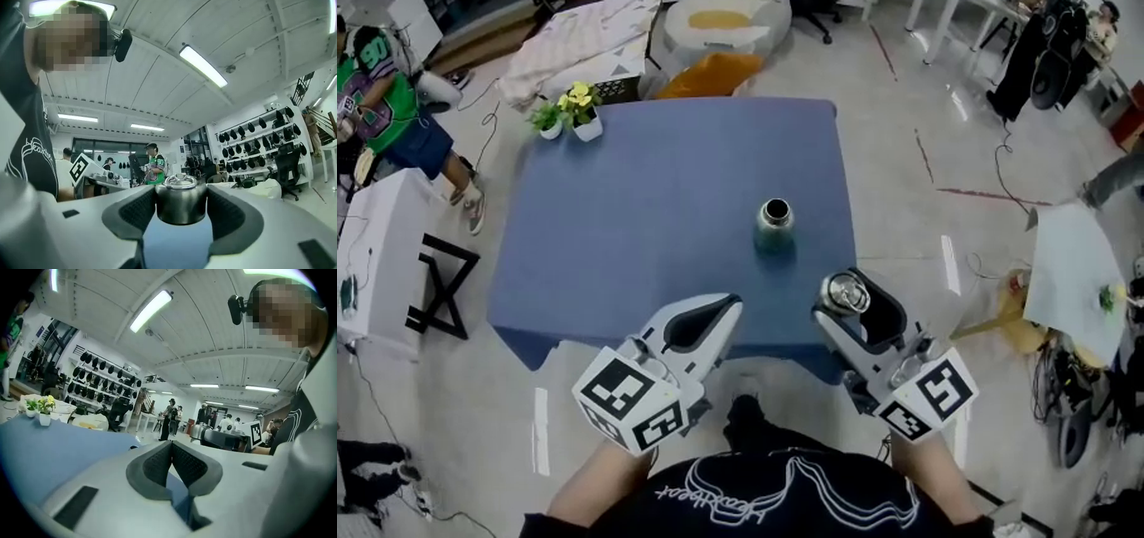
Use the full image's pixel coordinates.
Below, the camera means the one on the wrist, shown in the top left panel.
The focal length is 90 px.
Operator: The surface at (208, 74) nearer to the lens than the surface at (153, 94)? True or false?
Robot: True.
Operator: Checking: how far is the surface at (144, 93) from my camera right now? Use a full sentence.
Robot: The surface at (144, 93) sits 2.28 m from the camera.
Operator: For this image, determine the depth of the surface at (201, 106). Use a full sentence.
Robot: The z-distance from the camera to the surface at (201, 106) is 2.98 m.
